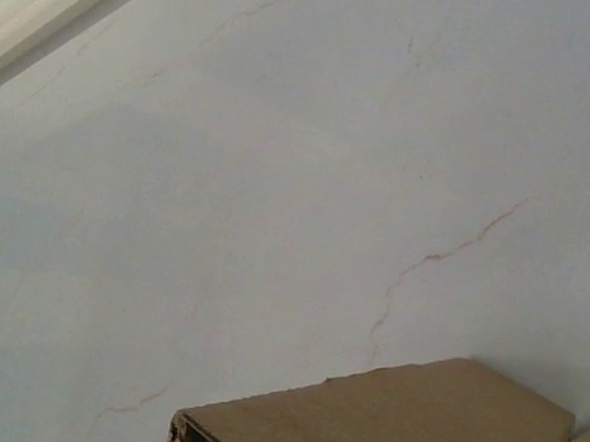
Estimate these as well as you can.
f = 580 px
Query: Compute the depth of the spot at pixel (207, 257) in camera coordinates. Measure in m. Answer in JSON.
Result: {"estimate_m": 0.346}
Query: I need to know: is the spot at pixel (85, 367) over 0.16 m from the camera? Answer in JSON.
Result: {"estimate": true}
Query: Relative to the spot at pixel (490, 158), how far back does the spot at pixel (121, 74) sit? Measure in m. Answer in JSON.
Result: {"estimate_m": 0.200}
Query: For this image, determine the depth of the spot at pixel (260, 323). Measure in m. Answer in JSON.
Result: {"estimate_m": 0.309}
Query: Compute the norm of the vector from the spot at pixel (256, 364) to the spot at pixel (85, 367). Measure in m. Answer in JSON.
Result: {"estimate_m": 0.160}
